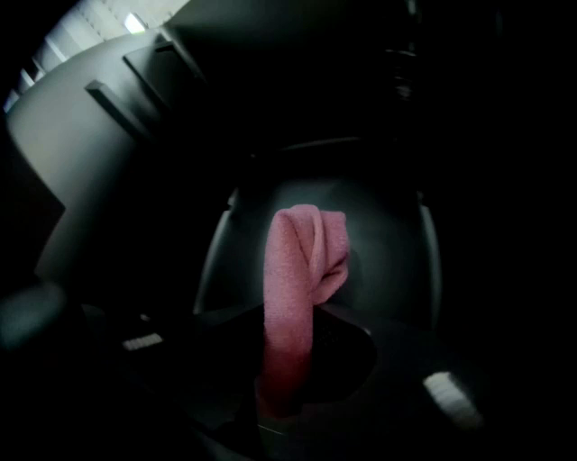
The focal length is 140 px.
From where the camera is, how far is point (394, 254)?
0.116 metres

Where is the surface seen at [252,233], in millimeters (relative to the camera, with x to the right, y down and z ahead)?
(-50, 1, 181)

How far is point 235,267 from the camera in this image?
166 mm

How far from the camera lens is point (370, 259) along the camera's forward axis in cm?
12.3

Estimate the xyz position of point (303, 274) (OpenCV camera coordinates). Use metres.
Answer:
(0.009, 0.026, 0.082)

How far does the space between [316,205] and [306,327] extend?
0.441 ft

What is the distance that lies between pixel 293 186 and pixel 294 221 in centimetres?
11.7

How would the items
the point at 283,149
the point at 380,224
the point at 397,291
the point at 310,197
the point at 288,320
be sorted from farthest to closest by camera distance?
the point at 283,149
the point at 310,197
the point at 380,224
the point at 397,291
the point at 288,320

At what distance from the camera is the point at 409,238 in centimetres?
11.5

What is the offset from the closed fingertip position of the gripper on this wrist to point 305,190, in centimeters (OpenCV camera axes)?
(2.9, -11.2, 7.6)

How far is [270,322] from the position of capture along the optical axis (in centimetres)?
7.2

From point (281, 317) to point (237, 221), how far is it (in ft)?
0.529

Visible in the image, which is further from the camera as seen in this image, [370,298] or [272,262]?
[370,298]

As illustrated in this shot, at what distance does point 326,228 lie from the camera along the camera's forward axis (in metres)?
0.103

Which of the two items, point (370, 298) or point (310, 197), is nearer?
point (370, 298)

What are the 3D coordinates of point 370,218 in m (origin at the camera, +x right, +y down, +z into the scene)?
(0.090, -0.016, 0.139)

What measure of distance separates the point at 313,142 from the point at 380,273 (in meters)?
0.228

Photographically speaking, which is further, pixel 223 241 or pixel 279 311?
pixel 223 241

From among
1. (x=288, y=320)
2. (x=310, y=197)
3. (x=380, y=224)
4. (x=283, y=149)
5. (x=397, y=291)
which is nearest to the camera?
(x=288, y=320)

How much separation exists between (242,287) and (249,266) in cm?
2.8

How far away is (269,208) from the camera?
0.190m

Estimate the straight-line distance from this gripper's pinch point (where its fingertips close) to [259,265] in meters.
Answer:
0.061

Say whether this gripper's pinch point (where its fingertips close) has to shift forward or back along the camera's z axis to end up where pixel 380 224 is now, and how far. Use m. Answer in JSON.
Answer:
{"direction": "forward", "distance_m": 0.025}

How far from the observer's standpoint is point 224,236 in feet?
0.627

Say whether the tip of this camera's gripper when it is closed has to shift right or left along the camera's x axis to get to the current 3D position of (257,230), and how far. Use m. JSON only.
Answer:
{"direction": "left", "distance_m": 0.036}

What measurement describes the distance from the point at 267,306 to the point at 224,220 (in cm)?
16.7

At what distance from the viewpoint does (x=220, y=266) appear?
0.568 feet
